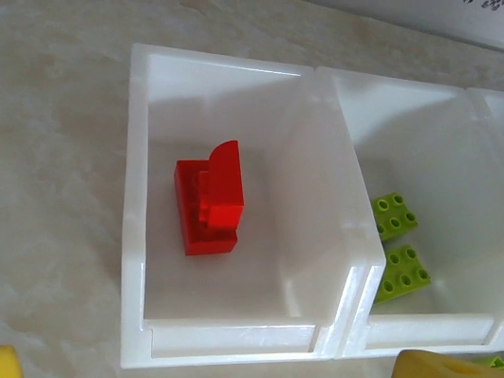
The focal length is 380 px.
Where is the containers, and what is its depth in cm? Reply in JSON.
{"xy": [134, 190], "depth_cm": 18.0}
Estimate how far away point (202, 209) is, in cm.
22.2
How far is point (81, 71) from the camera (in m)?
0.311
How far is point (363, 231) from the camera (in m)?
0.195
